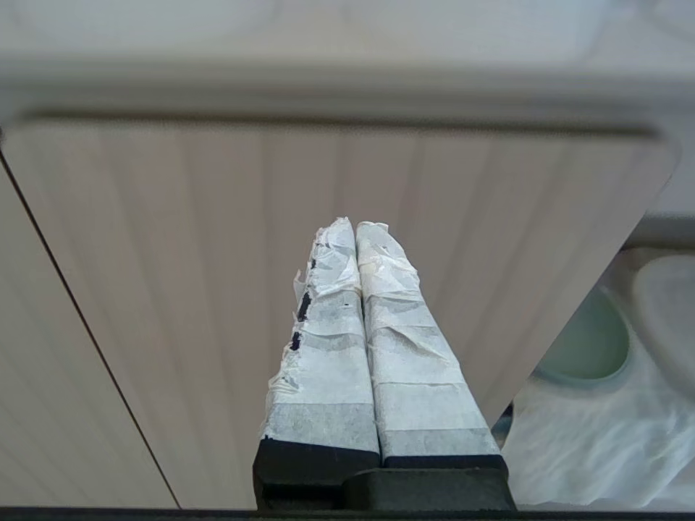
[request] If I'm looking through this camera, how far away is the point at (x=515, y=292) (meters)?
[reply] 0.380 m, roughly.
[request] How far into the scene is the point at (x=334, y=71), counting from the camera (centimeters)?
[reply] I'd say 24.2 cm.
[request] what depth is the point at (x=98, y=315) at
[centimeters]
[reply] Approximately 36.3 cm.
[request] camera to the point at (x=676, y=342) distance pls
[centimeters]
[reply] I'd say 70.8 cm.
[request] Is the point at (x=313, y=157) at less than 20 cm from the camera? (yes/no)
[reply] no
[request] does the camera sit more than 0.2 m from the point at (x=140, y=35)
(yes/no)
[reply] yes
